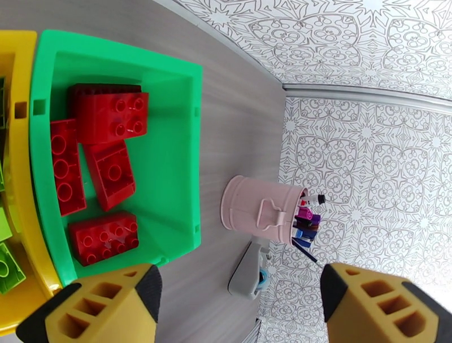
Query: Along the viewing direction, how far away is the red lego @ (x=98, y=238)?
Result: about 15.5 centimetres
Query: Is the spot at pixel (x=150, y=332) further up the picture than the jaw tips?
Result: no
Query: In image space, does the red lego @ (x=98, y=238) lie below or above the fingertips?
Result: above
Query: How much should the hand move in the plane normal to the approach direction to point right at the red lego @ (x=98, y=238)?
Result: 10.8 centimetres to the left / 3.8 centimetres down
